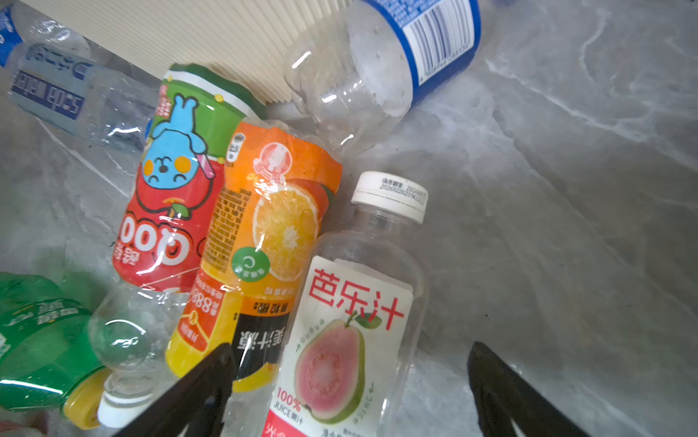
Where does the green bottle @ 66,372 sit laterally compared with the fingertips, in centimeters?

Left by 18.8cm

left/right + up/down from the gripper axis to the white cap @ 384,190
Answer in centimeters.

Right by 1.9cm and up by 4.4cm

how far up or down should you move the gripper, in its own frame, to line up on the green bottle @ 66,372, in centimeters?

Down by 7.3cm

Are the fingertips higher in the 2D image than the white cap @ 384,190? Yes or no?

No

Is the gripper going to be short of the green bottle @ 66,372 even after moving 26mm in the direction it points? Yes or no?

Yes

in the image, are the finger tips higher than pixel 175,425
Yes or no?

Yes

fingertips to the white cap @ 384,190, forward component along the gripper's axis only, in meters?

0.052m

